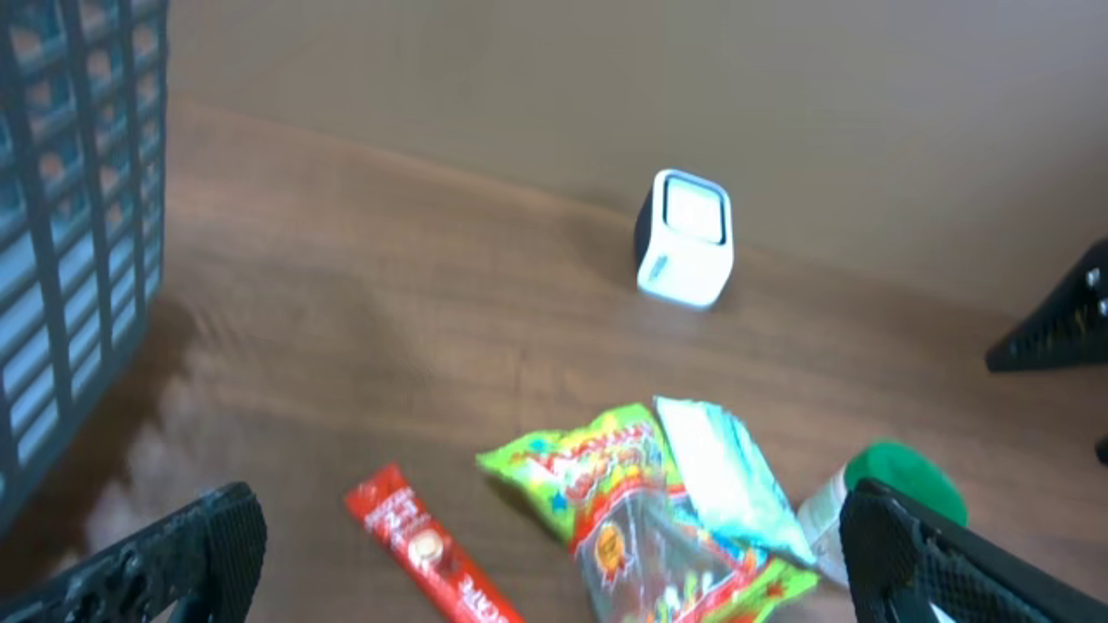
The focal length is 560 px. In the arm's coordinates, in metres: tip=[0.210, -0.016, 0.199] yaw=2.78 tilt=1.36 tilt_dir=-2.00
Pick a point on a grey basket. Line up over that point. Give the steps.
Grey basket: pixel (82, 52)
Where the gripper would land: below the image
Error right in the image ≈ -0.171 m
Error up in the image ≈ 0.156 m
Image right, in the arm's axes = (cos(yaw), sin(yaw)) = (cos(2.78), sin(2.78)) = (-0.935, 0.354)
Image up, in the arm's axes = (-sin(yaw), cos(yaw)) = (-0.354, -0.935)
Move = error right × image right + error up × image up = -0.171 × (-0.935, 0.354) + 0.156 × (-0.354, -0.935) = (0.105, -0.206) m
Target = tip + move = (0.210, -0.016) + (0.105, -0.206) = (0.315, -0.222) m
Length of the move = √(0.105² + (-0.206)²) = 0.231 m
Lined up already (within 0.02 m)? 0.231 ≥ 0.02, so no
